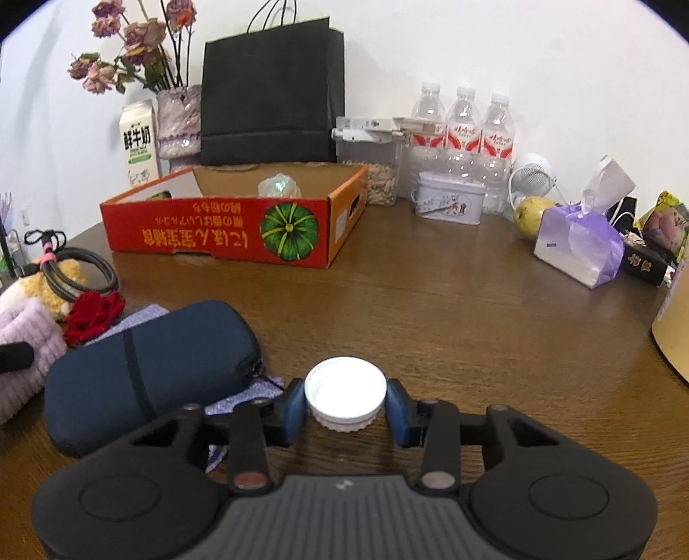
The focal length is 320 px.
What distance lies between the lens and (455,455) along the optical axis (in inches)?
2.55

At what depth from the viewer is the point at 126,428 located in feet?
0.414

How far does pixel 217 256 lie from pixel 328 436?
0.803 ft

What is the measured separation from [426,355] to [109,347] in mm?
202

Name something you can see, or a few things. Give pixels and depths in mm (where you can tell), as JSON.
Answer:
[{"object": "lilac cloth", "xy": [232, 403]}, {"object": "white bottle cap", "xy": [345, 390], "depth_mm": 138}, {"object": "red cardboard box", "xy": [224, 233], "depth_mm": 303}, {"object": "navy zip pouch", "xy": [142, 366], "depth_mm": 142}]

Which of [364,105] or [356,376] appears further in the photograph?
[364,105]

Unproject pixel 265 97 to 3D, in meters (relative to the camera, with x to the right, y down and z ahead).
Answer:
(-0.132, -0.353, 0.432)

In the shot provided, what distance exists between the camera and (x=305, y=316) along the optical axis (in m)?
0.244

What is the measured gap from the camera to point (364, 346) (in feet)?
0.710

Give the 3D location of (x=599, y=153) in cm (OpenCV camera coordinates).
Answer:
(49.4, -30.7, 41.7)

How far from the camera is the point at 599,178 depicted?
26.5 centimetres

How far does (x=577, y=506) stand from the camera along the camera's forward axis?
0.128ft

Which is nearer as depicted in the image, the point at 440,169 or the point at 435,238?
the point at 435,238

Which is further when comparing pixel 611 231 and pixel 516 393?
pixel 611 231

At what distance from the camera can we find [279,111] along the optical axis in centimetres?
44.1

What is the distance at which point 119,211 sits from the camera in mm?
312

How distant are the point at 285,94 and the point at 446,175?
293mm

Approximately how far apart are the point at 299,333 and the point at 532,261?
12.04 inches
